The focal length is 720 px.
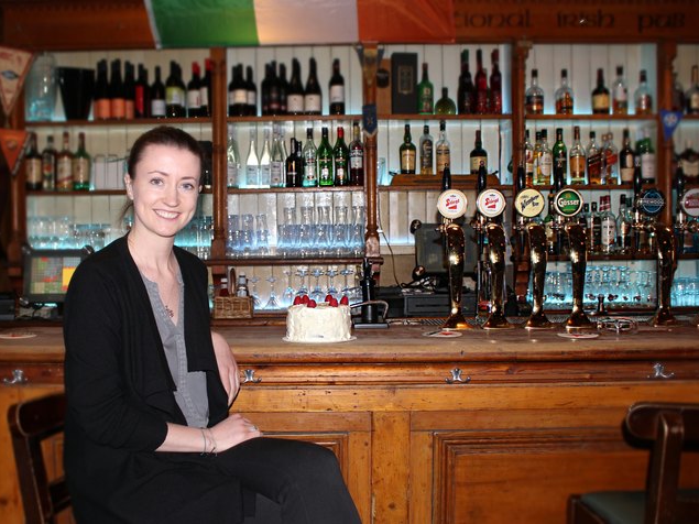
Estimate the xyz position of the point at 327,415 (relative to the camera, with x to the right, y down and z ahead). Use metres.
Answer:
(-0.06, 0.43, 2.00)

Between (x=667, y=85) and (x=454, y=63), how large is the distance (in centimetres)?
127

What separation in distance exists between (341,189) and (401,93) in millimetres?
702

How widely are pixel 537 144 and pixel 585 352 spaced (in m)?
2.60

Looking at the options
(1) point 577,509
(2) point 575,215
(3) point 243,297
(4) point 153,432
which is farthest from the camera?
(3) point 243,297

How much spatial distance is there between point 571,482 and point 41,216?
12.0 feet

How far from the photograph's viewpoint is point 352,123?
4.34 metres

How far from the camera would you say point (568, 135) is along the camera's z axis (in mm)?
4511

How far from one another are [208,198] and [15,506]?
2.67m

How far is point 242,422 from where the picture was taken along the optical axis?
5.31 ft

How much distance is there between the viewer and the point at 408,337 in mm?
2215

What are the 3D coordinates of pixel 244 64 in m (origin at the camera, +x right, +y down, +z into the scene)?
(-0.66, -1.24, 4.50)

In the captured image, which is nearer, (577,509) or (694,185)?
(577,509)

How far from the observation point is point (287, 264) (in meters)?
4.22

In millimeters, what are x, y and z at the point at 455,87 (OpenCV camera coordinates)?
(666, -1099, 4511)

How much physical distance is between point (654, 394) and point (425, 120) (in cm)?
267

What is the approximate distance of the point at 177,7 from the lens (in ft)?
12.1

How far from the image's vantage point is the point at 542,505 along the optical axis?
6.59ft

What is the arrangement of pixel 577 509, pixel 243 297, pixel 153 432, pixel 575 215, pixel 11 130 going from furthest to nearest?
pixel 11 130 > pixel 243 297 > pixel 575 215 > pixel 577 509 > pixel 153 432

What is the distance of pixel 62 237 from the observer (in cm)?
442

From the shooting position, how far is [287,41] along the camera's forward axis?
152 inches

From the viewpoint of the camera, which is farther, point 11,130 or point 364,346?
point 11,130
